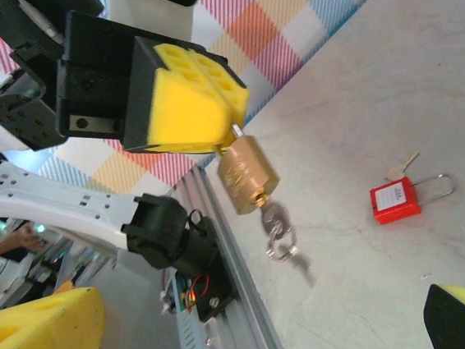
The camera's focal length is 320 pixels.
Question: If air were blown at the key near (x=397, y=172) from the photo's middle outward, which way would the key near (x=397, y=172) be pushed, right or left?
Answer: right

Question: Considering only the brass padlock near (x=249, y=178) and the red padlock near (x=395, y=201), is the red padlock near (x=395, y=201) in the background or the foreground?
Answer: the background

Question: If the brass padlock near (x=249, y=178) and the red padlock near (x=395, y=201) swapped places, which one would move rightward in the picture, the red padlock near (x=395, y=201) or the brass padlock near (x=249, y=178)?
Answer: the brass padlock

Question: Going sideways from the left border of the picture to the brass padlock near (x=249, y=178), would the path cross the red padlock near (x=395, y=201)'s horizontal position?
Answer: no

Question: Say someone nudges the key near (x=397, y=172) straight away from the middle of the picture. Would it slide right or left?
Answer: right

